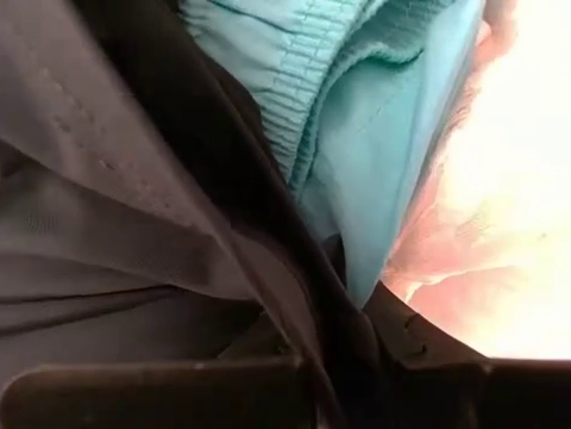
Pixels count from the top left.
how far away is pixel <552, 193> from the camera in this shot
About 13.4cm
dist pixel <487, 215> to pixel <383, 311>?
About 7.8cm
What's nearer the camera in this picture, pixel <383, 311> or pixel <48, 356>?
Pixel <383, 311>
Given 9cm, is pixel <500, 76> nearer the camera than that? Reply YES or NO.
NO
